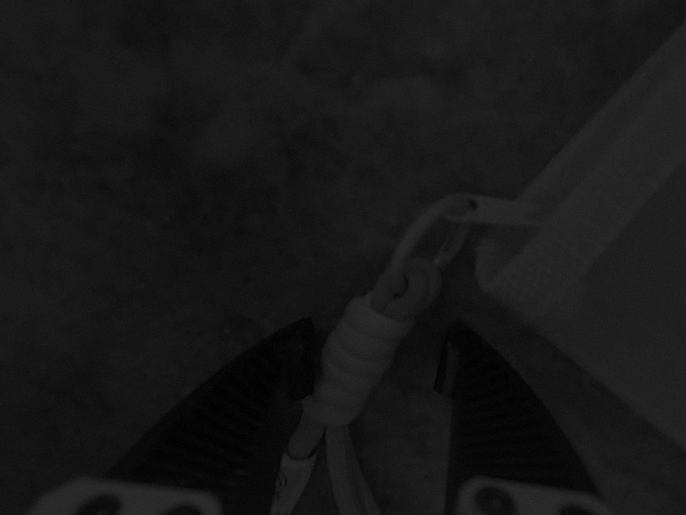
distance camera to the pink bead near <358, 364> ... 127 mm
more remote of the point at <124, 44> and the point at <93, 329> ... the point at <93, 329>
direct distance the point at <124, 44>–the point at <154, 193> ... 34 mm
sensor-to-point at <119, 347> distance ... 140 mm
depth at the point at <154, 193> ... 125 mm
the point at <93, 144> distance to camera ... 122 mm
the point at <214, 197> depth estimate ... 125 mm
